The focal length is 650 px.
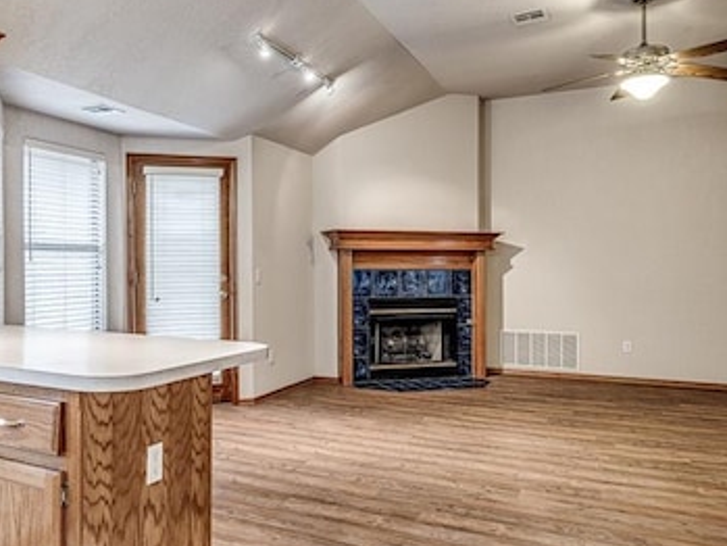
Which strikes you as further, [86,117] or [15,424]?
[86,117]

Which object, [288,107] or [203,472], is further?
[288,107]

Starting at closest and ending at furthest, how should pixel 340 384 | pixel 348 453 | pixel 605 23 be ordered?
pixel 348 453, pixel 605 23, pixel 340 384

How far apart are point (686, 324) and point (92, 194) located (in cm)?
550

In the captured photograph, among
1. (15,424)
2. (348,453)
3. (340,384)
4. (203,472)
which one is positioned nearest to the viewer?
(15,424)

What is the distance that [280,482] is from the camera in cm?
357

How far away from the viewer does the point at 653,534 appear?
10.3 ft

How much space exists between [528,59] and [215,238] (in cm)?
301

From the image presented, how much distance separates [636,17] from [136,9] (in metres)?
3.47

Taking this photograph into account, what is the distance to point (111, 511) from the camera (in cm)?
169

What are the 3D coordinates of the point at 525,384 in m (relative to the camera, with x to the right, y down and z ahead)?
(1.53, 1.09, 6.69)

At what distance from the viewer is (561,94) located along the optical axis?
23.1 ft

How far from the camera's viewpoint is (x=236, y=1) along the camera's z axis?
3.52 m

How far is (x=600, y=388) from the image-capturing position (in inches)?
259

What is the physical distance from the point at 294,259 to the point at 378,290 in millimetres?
926

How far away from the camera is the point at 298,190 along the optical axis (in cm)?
641

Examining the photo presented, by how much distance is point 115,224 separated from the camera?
4.90 m

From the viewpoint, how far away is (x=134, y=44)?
3.40 meters

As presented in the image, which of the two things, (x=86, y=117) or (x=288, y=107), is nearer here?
(x=86, y=117)

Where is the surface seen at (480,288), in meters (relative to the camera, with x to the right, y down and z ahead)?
(1.14, 0.16, 6.94)

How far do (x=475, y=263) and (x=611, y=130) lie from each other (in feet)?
6.01

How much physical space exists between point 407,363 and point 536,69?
3027mm

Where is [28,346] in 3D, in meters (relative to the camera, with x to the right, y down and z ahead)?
(-1.14, 0.25, 2.07)
